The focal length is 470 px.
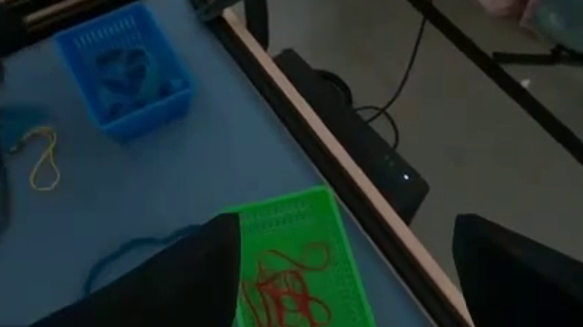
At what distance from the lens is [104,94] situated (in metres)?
0.556

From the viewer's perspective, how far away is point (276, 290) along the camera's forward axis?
0.469m

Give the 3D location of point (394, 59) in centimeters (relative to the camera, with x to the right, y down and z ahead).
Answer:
(38.0, -38.3, 170.7)

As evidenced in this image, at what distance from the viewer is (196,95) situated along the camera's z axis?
1.912 feet

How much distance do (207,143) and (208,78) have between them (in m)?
0.094

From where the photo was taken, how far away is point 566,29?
1.596 meters

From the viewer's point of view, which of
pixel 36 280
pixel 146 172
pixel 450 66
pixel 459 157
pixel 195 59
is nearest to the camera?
pixel 36 280

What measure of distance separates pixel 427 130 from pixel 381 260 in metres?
1.157

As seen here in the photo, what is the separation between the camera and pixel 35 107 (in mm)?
571

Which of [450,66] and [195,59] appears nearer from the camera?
[195,59]

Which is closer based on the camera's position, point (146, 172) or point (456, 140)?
point (146, 172)

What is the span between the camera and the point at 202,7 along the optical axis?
61.2cm

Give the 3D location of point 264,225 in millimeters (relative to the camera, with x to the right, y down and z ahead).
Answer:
(-27, 63, 483)

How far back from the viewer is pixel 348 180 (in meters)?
0.519

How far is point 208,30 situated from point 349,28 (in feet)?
4.074

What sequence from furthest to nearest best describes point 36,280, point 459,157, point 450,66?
point 450,66 → point 459,157 → point 36,280

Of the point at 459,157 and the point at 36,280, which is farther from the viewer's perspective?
the point at 459,157

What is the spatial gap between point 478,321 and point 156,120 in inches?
19.39

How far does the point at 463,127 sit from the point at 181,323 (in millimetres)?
1626

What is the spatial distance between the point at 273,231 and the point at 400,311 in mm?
150

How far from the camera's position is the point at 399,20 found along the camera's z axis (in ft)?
5.888

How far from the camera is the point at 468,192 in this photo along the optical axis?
1.461 metres

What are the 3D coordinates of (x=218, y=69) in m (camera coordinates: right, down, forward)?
(-0.093, -0.120, 0.602)
